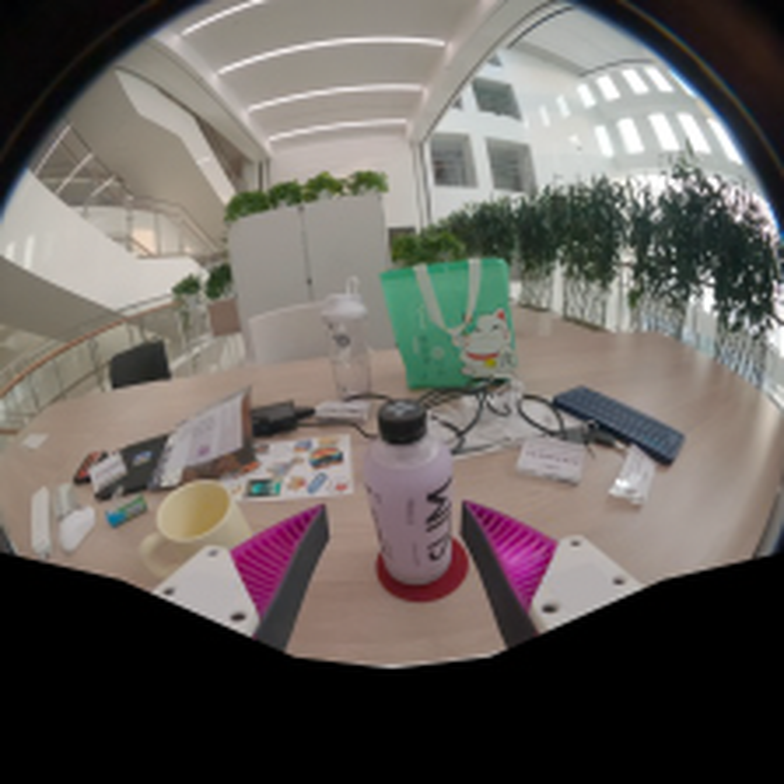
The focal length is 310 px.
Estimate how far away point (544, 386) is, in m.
0.611
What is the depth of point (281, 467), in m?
0.428
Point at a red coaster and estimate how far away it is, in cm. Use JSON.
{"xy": [453, 579], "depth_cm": 24.1}
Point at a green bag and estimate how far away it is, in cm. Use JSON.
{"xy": [449, 320], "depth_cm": 57.6}
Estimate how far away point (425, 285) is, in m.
0.558
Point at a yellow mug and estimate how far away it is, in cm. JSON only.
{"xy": [201, 512], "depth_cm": 26.5}
